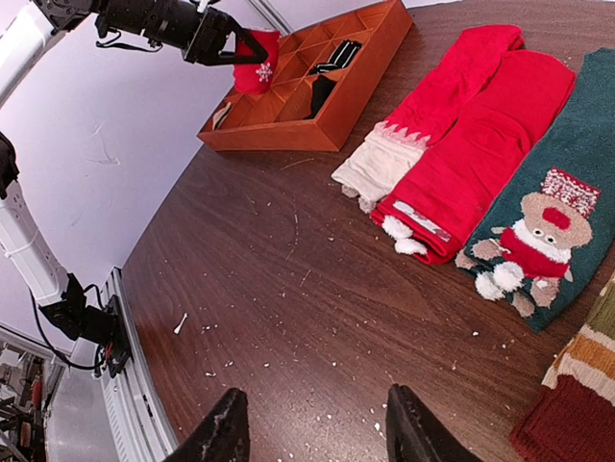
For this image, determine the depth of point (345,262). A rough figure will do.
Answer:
Roughly 284 mm from the viewpoint.
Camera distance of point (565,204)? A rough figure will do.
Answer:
I'd estimate 173 mm.
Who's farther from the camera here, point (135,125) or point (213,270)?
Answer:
Point (135,125), it's more distant.
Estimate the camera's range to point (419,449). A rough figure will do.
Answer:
Somewhere near 63 mm.
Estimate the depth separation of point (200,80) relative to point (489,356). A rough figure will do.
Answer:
Around 496 mm deeper.
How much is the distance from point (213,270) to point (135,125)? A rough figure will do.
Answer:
Roughly 433 mm.
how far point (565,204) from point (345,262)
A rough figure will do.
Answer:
185 mm or so.
